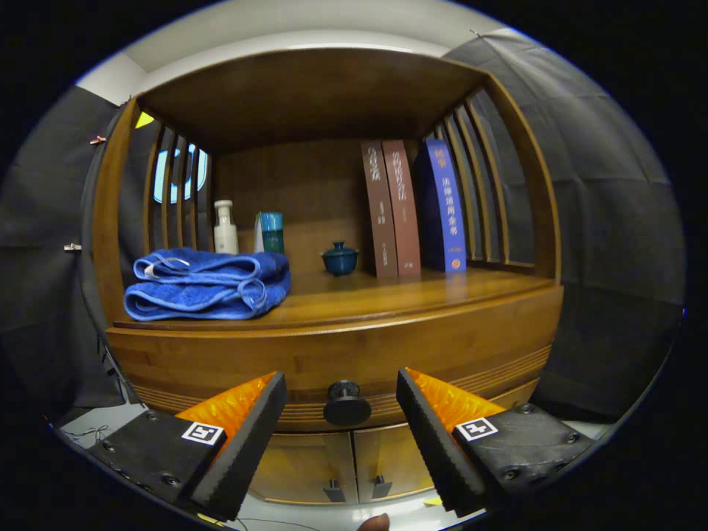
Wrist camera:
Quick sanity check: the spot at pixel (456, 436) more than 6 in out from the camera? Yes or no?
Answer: no
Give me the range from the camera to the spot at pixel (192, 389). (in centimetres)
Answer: 16.9
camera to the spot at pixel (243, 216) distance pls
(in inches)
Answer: 19.4
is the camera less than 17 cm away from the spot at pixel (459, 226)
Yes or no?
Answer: no
